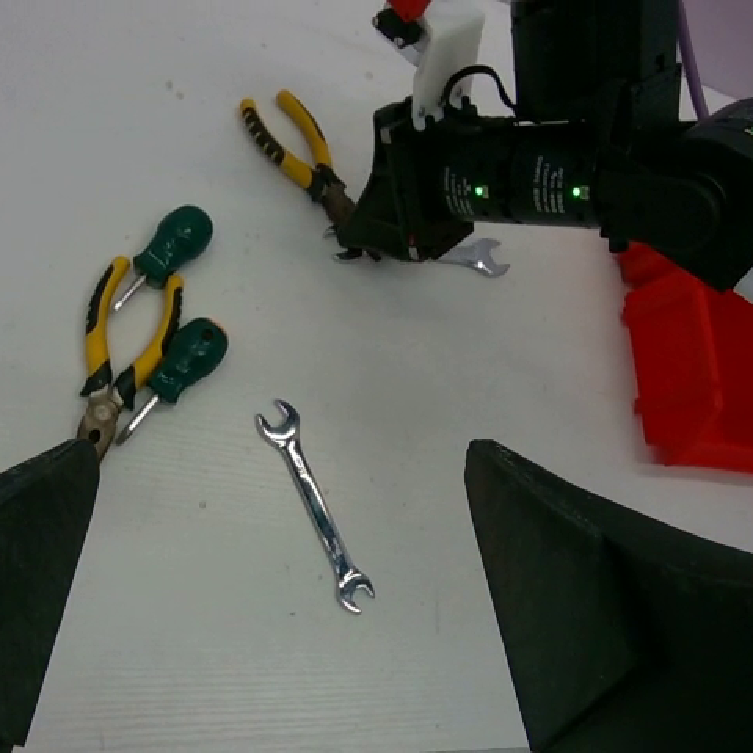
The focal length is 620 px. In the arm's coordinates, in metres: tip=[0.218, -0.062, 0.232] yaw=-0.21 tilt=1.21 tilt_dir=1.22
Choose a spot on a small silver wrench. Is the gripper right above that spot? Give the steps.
Small silver wrench: pixel (284, 438)
Spot straight below the gripper: (161, 526)
Gap right in the picture ≈ 0.078 m
Gap up in the picture ≈ 0.060 m
Picture right, in the arm's axes = (cos(yaw), sin(yaw)) = (cos(-0.21), sin(-0.21)) = (0.978, -0.208)
Picture up, in the arm's axes = (-sin(yaw), cos(yaw)) = (0.208, 0.978)
Move = gap right * picture right + gap up * picture up = 0.078 * (0.978, -0.208) + 0.060 * (0.208, 0.978) = (0.089, 0.042) m
New position = tip + move = (0.218, -0.062) + (0.089, 0.042) = (0.307, -0.020) m
Length of the move = sqrt(0.089^2 + 0.042^2) = 0.098 m
Lined up (within 0.02 m)? 0.098 >= 0.02, so no
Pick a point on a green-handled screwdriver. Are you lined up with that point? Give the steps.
Green-handled screwdriver: pixel (182, 236)
Spot straight below the gripper: (161, 526)
Gap right in the picture ≈ 0.000 m
Gap up in the picture ≈ 0.184 m
Picture right, in the arm's axes = (cos(yaw), sin(yaw)) = (cos(-0.21), sin(-0.21)) = (0.978, -0.208)
Picture up, in the arm's axes = (-sin(yaw), cos(yaw)) = (0.208, 0.978)
Move = gap right * picture right + gap up * picture up = 0.000 * (0.978, -0.208) + 0.184 * (0.208, 0.978) = (0.038, 0.180) m
New position = tip + move = (0.218, -0.062) + (0.038, 0.180) = (0.256, 0.118) m
Length of the move = sqrt(0.038^2 + 0.180^2) = 0.184 m
Lined up (within 0.02 m)? 0.184 >= 0.02, so no
